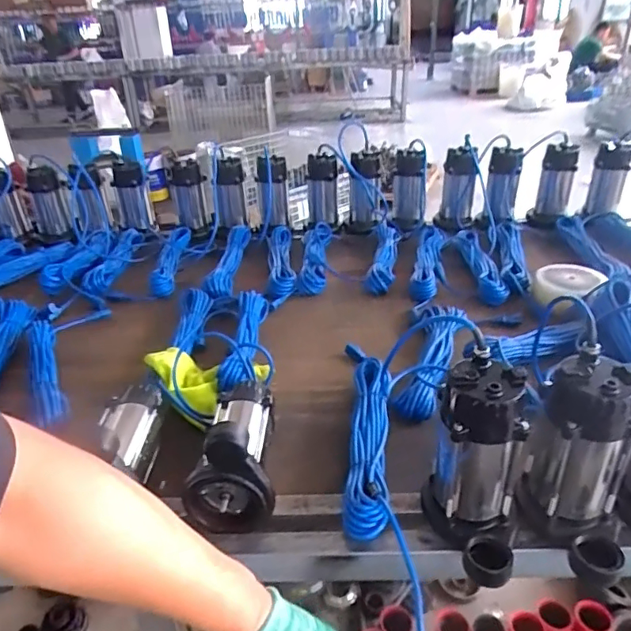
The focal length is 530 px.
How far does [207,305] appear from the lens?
1.159 m

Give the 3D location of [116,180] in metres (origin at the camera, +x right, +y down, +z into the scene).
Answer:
(-0.573, -0.388, 1.496)

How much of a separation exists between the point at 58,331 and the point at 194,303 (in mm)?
313

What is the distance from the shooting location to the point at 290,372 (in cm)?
102.5

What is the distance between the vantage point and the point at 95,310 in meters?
1.203

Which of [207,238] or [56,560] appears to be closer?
[56,560]

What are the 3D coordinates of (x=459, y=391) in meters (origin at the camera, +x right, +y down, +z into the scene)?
(0.163, 0.086, 0.603)

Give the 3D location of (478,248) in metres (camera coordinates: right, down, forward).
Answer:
(0.420, -0.174, 1.373)

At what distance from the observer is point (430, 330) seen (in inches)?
41.76

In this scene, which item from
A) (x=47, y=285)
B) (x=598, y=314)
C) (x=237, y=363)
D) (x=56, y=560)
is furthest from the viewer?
(x=47, y=285)

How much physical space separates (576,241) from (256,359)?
927 millimetres

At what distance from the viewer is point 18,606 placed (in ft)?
4.587

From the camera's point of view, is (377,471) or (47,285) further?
(47,285)

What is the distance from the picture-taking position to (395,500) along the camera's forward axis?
742 millimetres

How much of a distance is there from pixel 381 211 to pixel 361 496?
1008 millimetres

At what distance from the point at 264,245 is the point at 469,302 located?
2.000 ft

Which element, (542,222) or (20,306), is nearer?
(20,306)

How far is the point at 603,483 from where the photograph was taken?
681mm

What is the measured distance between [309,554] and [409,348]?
0.498 m

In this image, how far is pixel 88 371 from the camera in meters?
1.064

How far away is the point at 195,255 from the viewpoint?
145.6cm

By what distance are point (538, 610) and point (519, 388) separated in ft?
2.963

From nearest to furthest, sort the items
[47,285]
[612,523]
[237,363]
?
[612,523] → [237,363] → [47,285]
